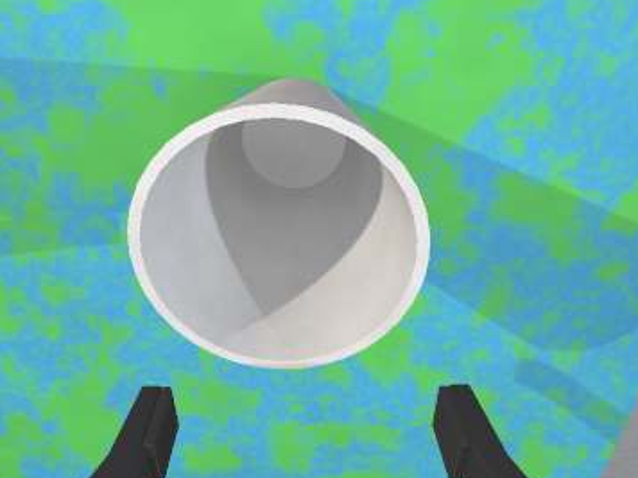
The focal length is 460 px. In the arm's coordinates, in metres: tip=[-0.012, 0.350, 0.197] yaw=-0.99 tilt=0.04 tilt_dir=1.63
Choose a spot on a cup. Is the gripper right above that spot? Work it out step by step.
Cup: pixel (280, 230)
Spot straight below the gripper: (309, 218)
Gap right in the picture ≈ -0.011 m
Gap up in the picture ≈ 0.014 m, after correcting for the viewing angle (in raw pixels, the point is below the landing spot)
Picture right, in the arm's axes = (cos(yaw), sin(yaw)) = (cos(-0.99), sin(-0.99)) = (0.549, -0.836)
Picture up, in the arm's axes = (-sin(yaw), cos(yaw)) = (0.836, 0.549)
Move = gap right × picture right + gap up × picture up = -0.011 × (0.549, -0.836) + 0.014 × (0.836, 0.549) = (0.006, 0.017) m
Goal = tip + move = (-0.012, 0.350) + (0.006, 0.017) = (-0.006, 0.367) m
Distance to move = √(0.006² + 0.017²) = 0.018 m
Lined up (within 0.02 m)? 0.018 < 0.02, so yes
